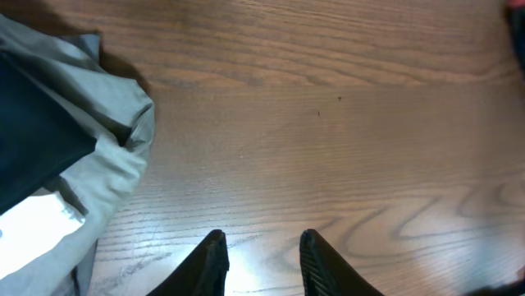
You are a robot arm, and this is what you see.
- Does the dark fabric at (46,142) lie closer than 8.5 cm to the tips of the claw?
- No.
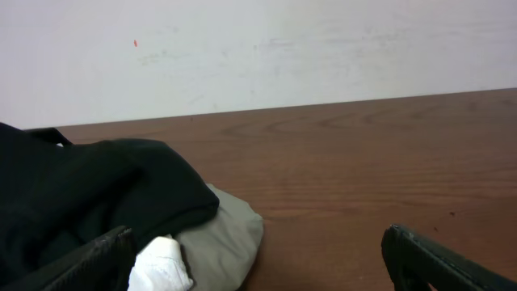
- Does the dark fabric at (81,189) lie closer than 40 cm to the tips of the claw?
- Yes.
